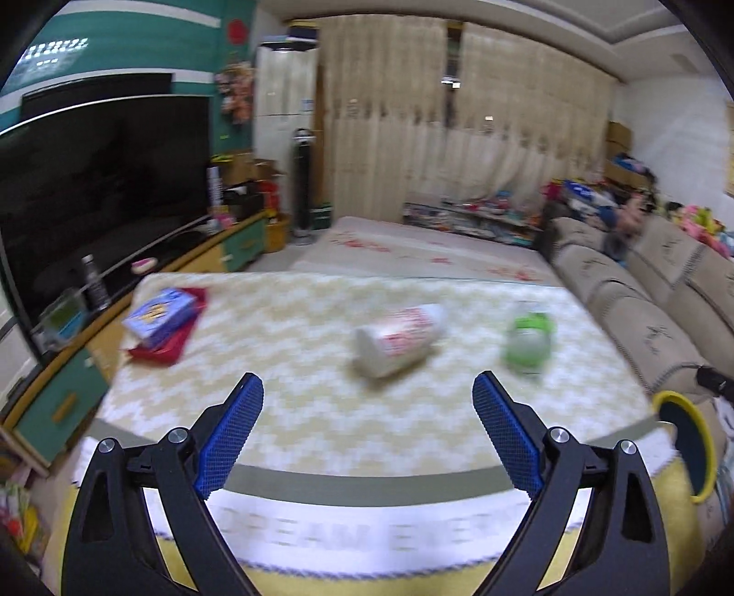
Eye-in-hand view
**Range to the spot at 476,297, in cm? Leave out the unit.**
32

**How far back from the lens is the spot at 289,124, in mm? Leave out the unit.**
1927

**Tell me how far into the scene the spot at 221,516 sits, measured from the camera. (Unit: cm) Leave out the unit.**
12

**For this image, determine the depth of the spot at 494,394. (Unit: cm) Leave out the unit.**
9

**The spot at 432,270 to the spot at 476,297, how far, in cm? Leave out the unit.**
131

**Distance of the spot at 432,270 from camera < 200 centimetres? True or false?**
true

